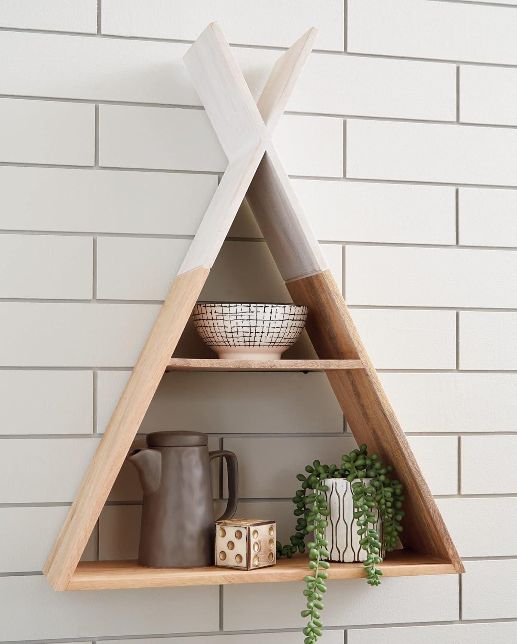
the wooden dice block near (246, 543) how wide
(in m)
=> 0.065 metres
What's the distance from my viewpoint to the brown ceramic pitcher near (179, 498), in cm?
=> 137.7 centimetres
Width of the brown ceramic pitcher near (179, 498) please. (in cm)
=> 12.2 centimetres
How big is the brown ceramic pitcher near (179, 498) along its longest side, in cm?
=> 17.9 centimetres
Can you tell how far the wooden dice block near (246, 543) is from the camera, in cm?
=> 134.0 centimetres
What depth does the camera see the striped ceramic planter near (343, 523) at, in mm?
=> 1388 millimetres
